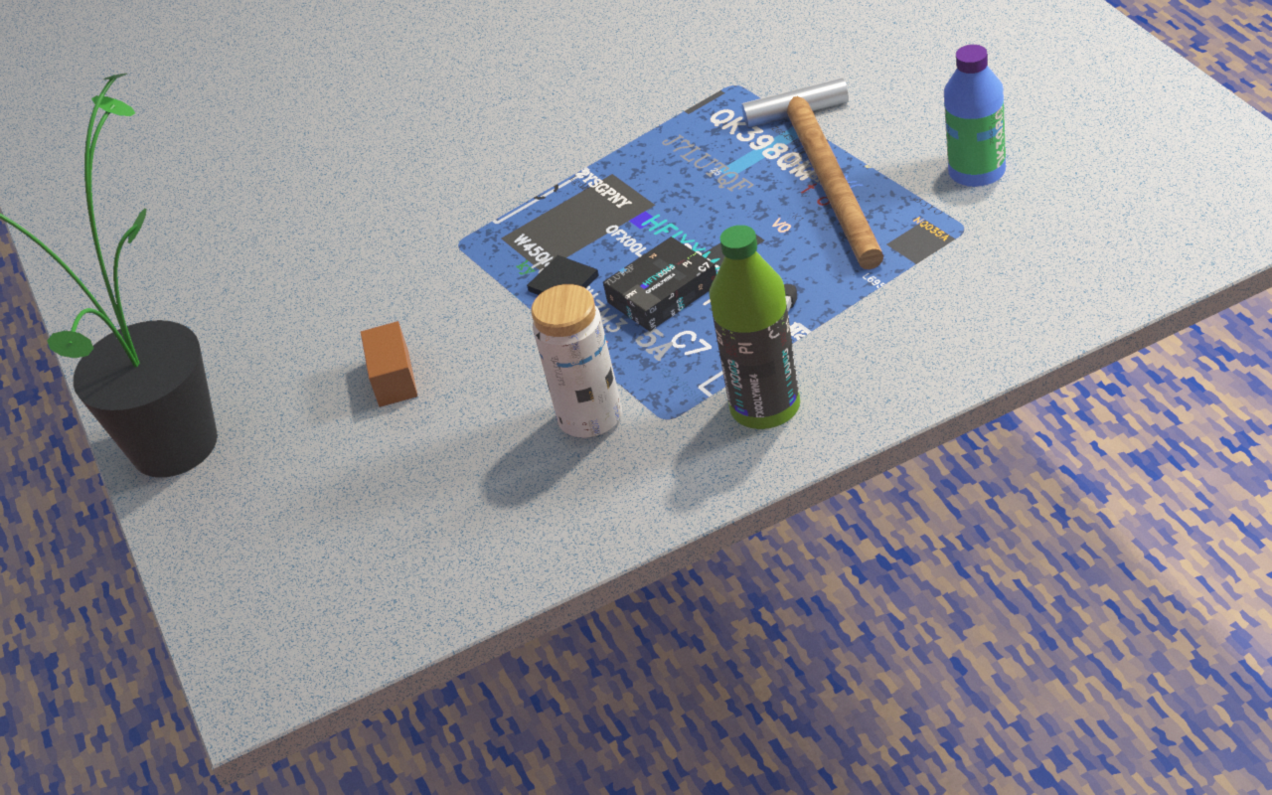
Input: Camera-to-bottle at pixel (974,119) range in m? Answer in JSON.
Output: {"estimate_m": 1.83}
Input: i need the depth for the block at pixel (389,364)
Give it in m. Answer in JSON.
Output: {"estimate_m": 1.78}
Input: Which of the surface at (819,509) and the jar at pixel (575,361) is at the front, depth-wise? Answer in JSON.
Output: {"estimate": "jar at pixel (575,361)"}
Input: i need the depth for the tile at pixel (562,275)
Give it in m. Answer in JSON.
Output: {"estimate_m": 1.88}
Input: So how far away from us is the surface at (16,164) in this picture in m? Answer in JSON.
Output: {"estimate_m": 2.20}
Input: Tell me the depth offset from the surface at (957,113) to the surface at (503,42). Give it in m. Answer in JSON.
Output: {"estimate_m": 0.38}
